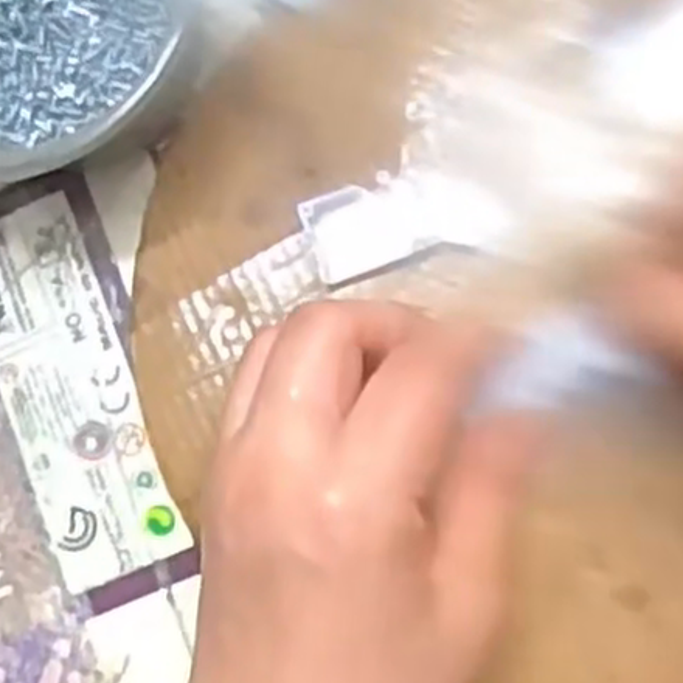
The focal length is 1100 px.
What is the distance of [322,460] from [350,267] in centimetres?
7.8

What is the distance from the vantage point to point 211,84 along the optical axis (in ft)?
1.066

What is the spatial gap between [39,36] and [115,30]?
21 millimetres

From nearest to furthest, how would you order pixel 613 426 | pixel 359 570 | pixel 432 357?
pixel 359 570 → pixel 432 357 → pixel 613 426

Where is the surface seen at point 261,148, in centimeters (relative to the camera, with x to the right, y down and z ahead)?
(-2.3, -5.7, 32.3)

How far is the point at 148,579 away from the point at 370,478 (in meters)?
0.098

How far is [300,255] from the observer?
1.035 ft

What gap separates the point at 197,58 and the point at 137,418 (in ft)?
0.352

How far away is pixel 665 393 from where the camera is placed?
0.298 meters

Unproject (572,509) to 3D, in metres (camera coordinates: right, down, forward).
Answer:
(0.062, 0.045, 0.298)

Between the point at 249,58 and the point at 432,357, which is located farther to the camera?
the point at 249,58

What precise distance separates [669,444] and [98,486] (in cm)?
16.0

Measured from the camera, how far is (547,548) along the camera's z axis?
0.972 feet

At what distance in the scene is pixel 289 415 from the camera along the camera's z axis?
10.16 inches

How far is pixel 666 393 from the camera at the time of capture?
298mm

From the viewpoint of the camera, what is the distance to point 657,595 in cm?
29.5

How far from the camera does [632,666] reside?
29.1cm

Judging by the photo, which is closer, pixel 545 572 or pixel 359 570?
pixel 359 570

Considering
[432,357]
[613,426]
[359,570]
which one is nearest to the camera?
[359,570]

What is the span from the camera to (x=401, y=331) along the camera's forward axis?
10.97 inches

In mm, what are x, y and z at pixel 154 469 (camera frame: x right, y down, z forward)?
(-54, 37, 319)

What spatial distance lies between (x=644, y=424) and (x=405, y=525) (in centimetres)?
8.7

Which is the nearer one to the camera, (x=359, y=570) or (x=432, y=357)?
(x=359, y=570)
